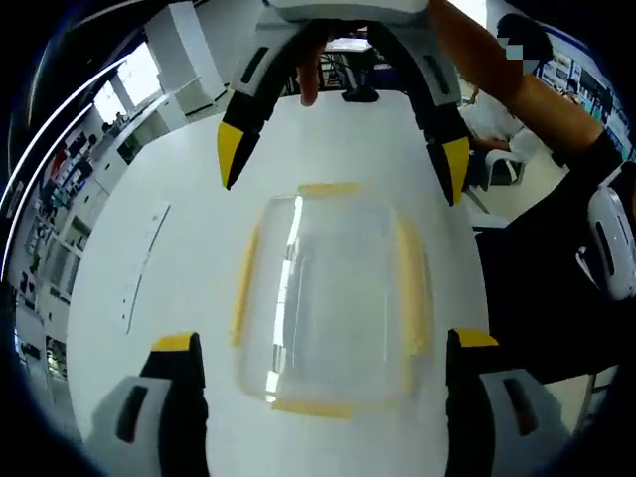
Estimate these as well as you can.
Which is closer to where the photo was taken from, the spot at pixel (x=269, y=399) or the spot at pixel (x=231, y=160)?
The spot at pixel (x=231, y=160) is nearer.
Which is closer to where the photo was taken from, the spot at pixel (x=221, y=393) or the spot at pixel (x=286, y=129)?
The spot at pixel (x=221, y=393) is nearer.
Which is closer to where the photo was taken from, the spot at pixel (x=360, y=226) or the spot at pixel (x=318, y=163)?
The spot at pixel (x=360, y=226) is nearer.
Next, the distance between the spot at pixel (x=269, y=399) and the spot at pixel (x=451, y=190).
Best guess: 26.7 cm.
What is the distance between the camera and the spot at pixel (x=451, y=190)?
About 11.9 cm from the camera.
